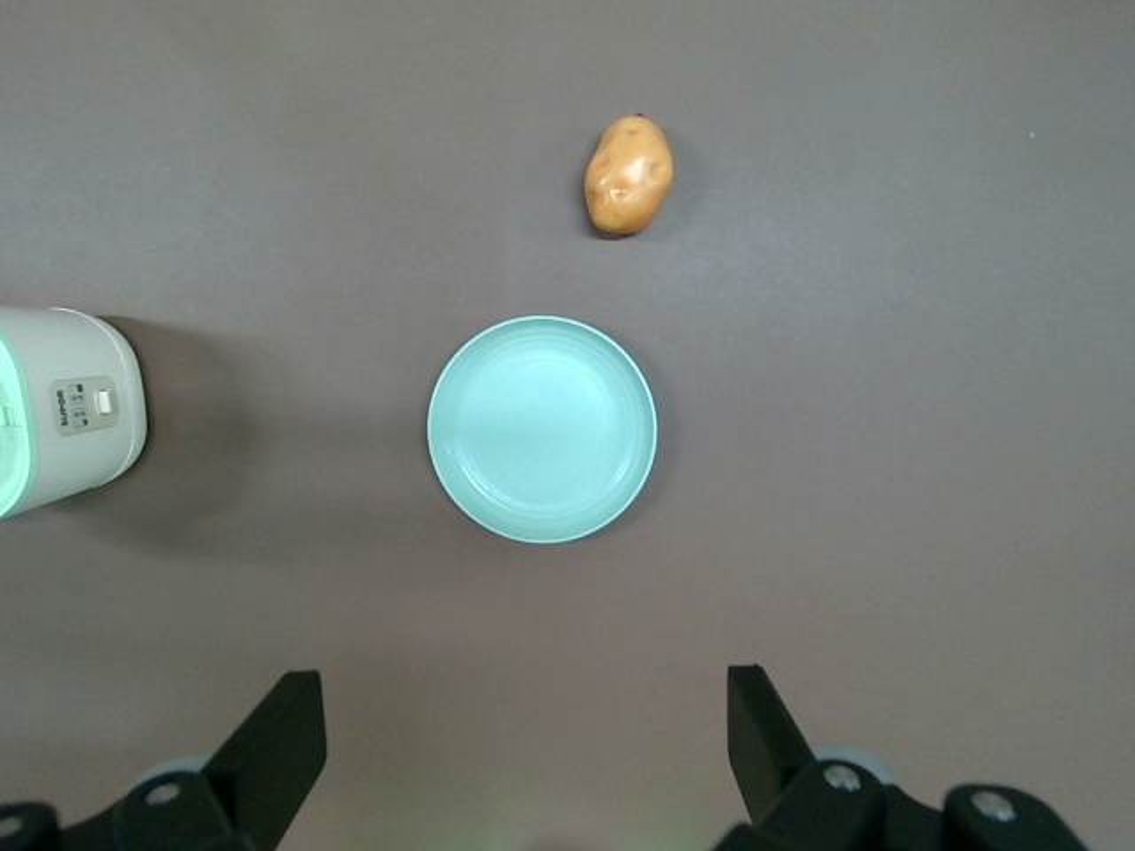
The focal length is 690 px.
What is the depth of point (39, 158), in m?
0.594
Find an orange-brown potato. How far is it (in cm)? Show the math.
Position in the image: (628, 172)
Edges: (601, 231), (656, 122)
Size in pixels = √((656 − 601)² + (231 − 122)²) = 122 px
Physical size ≈ 9.4 cm
Depth = focal length × physical size ÷ size in pixels = 690 × 9.4 ÷ 122 = 53.2 cm
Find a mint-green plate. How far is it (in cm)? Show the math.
Position in the image: (541, 428)
Edges: (428, 429), (657, 429)
Size in pixels = 657 − 428 = 229 px
Physical size ≈ 19.8 cm
Depth = focal length × physical size ÷ size in pixels = 690 × 19.8 ÷ 229 = 59.7 cm
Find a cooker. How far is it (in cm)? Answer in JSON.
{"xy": [62, 435], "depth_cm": 51.1}
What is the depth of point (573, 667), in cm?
64.3
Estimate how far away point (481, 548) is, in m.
0.630
